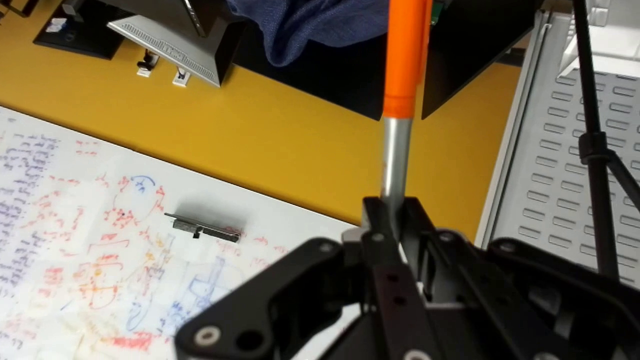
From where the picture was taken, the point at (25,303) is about 158.6 cm away.
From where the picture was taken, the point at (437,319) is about 9.1 cm away.
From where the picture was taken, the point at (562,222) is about 98.5 cm away.
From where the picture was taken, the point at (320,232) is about 144.8 cm away.
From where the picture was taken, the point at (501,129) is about 137.5 cm away.
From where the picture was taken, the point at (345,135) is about 154.8 cm away.
